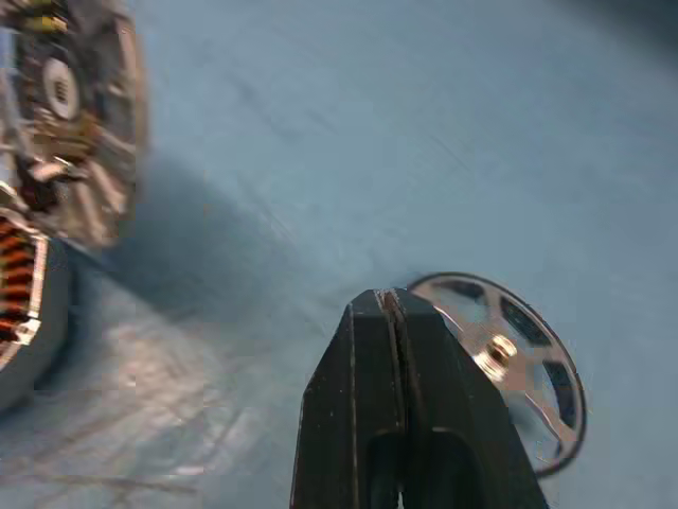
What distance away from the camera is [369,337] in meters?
0.073

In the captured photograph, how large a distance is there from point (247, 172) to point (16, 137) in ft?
0.336

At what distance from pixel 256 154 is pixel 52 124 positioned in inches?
4.26

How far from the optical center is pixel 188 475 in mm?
156

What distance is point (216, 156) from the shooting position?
0.219 metres

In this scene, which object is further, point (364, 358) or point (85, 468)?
point (85, 468)

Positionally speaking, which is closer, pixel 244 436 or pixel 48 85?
pixel 48 85

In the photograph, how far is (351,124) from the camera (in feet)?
0.812

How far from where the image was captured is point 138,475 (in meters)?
0.153

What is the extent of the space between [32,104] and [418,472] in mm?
148

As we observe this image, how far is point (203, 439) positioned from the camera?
163 millimetres

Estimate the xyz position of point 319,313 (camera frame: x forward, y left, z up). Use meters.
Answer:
(0.194, 0.008, -0.026)

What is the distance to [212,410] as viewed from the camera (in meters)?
0.168

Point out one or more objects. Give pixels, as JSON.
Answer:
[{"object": "spoked rotor", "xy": [524, 365]}]

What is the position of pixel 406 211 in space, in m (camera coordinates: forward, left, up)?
(0.228, -0.038, 0.025)

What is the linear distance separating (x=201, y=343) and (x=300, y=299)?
47 mm

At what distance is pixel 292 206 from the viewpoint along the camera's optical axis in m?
0.216

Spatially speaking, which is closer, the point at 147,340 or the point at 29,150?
the point at 29,150
